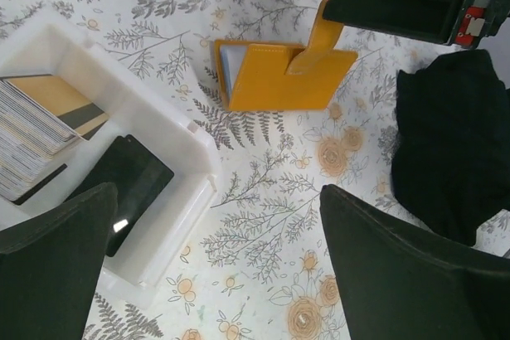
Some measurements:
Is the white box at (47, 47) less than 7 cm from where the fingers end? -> nope
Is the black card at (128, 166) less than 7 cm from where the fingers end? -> nope
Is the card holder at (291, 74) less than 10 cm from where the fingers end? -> nope
